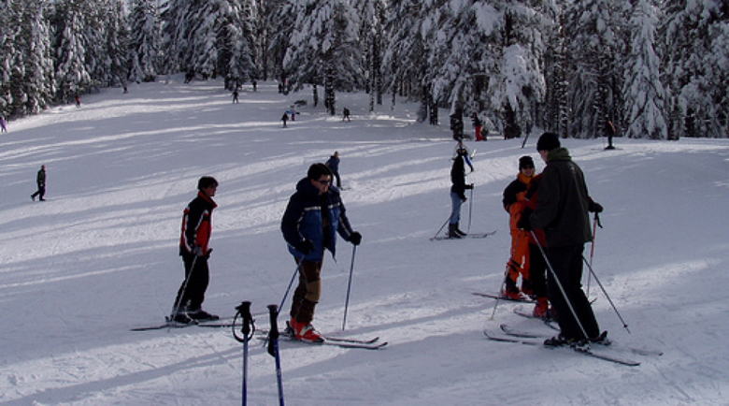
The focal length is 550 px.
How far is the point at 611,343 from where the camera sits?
504 centimetres

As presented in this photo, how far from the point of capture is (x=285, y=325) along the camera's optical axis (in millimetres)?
6637

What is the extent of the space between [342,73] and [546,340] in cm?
3616

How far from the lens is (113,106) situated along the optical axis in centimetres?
4681

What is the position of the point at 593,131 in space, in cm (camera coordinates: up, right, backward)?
(523, 1671, -4028)

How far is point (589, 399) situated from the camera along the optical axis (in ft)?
13.3

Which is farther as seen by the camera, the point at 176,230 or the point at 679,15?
the point at 679,15

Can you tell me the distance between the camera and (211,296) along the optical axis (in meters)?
8.71

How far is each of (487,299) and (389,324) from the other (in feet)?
5.04

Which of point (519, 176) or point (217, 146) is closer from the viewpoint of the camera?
point (519, 176)

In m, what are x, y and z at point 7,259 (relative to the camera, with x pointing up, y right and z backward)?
(-1.29, -8.13, -12.52)

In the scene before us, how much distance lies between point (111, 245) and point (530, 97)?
65.8ft

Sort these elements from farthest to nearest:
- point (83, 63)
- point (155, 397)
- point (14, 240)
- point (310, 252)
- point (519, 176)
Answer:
1. point (83, 63)
2. point (14, 240)
3. point (519, 176)
4. point (310, 252)
5. point (155, 397)

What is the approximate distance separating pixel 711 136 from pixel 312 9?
2728cm

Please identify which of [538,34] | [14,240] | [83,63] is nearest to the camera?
[14,240]

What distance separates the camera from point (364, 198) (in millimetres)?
16984

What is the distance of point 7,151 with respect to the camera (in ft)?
95.2

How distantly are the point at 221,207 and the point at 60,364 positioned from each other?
459 inches

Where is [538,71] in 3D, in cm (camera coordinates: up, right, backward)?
(609, 808, -2553)

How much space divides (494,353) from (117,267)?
885 centimetres

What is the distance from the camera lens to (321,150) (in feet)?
85.3

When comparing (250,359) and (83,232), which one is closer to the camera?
(250,359)

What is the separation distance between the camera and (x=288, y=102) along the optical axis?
160ft
